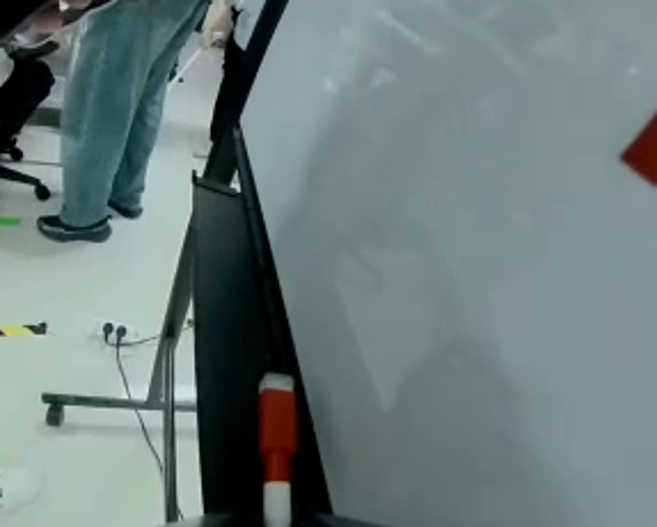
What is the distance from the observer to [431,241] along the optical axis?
0.342 ft

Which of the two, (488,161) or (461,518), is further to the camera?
(488,161)

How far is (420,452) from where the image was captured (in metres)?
0.086

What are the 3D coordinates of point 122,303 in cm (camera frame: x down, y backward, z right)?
(10.4, -94.7, -63.2)

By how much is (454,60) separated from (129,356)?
98.3 cm

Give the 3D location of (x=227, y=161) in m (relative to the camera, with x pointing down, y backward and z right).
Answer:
(-0.130, -0.421, -0.122)

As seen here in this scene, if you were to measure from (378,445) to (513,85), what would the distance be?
112 millimetres

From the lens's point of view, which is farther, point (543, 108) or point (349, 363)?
point (349, 363)

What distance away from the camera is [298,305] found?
0.546ft

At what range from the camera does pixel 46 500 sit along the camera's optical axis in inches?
18.60

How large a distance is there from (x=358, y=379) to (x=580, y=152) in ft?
0.303

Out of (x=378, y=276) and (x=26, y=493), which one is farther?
(x=26, y=493)

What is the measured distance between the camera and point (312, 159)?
7.42 inches

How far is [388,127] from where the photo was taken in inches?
5.34

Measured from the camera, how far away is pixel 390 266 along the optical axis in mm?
117

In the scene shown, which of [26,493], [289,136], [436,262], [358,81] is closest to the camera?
[436,262]

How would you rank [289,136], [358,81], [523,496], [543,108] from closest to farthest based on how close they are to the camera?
1. [523,496]
2. [543,108]
3. [358,81]
4. [289,136]

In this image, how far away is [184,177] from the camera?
156.8 cm

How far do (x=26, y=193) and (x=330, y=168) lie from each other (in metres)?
1.497

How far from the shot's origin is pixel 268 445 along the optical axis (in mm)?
108

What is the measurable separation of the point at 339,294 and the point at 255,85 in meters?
0.297

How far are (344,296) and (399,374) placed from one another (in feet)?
0.143

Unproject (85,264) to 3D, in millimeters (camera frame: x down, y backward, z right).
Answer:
(-26, -983, -792)
